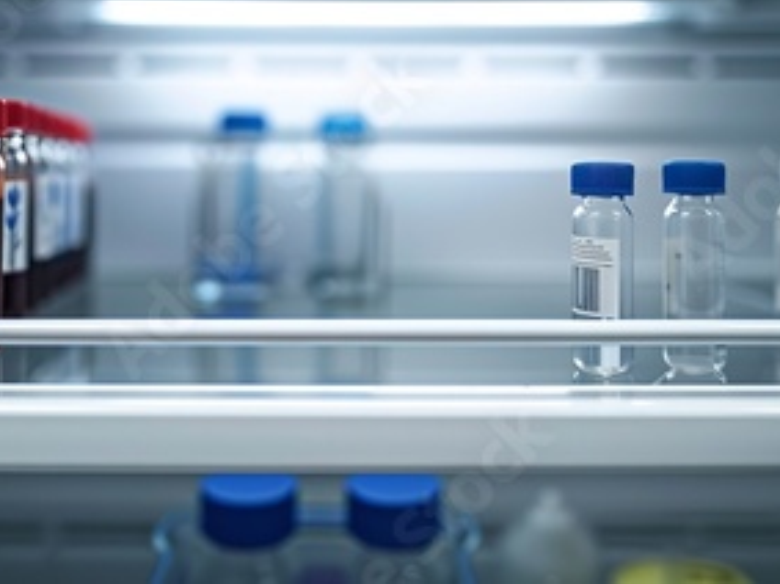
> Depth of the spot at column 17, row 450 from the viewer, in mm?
Its depth is about 262 millimeters.
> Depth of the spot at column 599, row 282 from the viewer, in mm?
Its depth is about 301 millimeters.
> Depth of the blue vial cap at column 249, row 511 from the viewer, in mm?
Its depth is about 299 millimeters.
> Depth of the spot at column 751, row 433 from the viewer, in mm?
Its depth is about 262 millimeters.
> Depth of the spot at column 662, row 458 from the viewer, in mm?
Its depth is about 262 millimeters.
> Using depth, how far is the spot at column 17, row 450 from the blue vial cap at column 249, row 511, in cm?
Around 7.9 centimeters, point to point.
